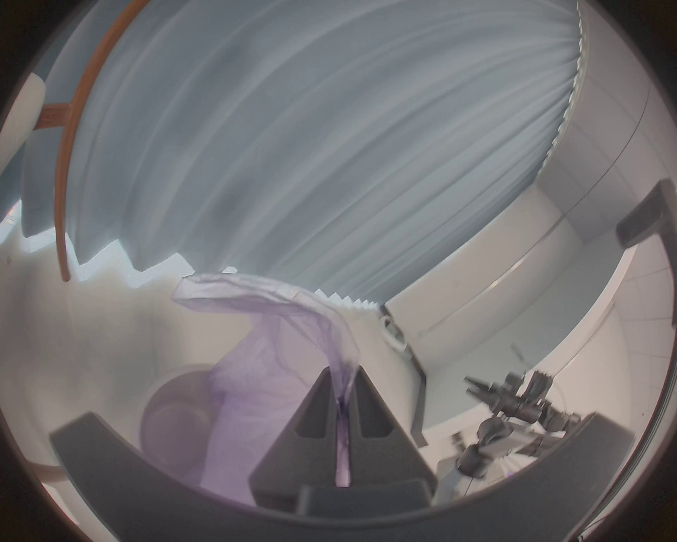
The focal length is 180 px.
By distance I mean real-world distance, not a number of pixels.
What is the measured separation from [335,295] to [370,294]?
16.90 inches

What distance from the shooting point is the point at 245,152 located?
0.34 metres

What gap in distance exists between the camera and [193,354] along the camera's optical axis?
0.40m

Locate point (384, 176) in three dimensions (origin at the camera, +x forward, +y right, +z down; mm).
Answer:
(512, 143, -293)

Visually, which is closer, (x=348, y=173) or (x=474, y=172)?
(x=348, y=173)

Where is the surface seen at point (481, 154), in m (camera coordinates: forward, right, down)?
(0.635, 0.683, -0.559)

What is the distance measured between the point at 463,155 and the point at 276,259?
88.6 cm

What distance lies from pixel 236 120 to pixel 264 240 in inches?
15.06

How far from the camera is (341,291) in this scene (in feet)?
3.97

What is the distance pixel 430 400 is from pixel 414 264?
1179 mm

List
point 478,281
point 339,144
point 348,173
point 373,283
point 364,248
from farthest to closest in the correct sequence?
point 478,281
point 373,283
point 364,248
point 348,173
point 339,144

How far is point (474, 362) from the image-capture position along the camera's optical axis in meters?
1.35

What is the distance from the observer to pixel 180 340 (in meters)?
0.39

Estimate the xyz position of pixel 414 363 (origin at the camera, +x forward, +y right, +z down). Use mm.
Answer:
(1846, 860, 1039)

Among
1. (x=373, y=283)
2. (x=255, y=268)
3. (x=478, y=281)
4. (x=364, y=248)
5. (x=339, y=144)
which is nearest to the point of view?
(x=339, y=144)

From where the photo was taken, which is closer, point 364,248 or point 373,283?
point 364,248

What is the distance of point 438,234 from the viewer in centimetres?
115.3

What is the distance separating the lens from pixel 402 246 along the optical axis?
1.06 meters

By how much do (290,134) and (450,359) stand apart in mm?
2253

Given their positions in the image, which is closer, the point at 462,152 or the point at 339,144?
the point at 339,144

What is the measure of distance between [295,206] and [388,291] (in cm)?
140.3

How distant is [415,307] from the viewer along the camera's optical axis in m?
1.92

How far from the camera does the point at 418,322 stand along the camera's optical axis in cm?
189.1
